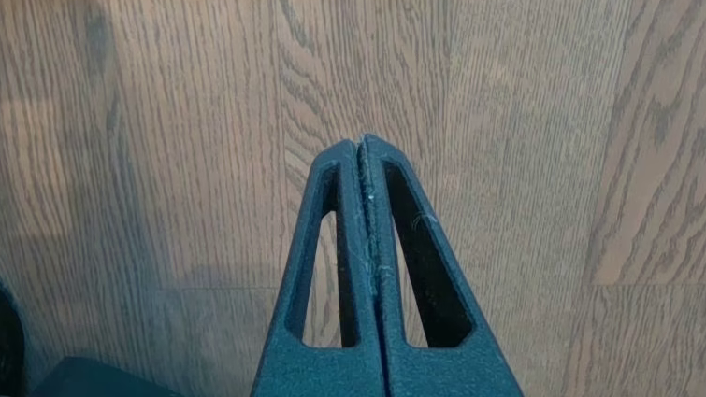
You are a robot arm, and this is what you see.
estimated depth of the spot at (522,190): 492 millimetres
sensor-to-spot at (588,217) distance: 503 millimetres
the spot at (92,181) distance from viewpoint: 488 millimetres
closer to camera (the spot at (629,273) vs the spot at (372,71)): the spot at (372,71)
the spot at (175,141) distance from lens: 473 millimetres
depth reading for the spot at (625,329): 552 millimetres
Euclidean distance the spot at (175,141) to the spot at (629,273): 396 millimetres
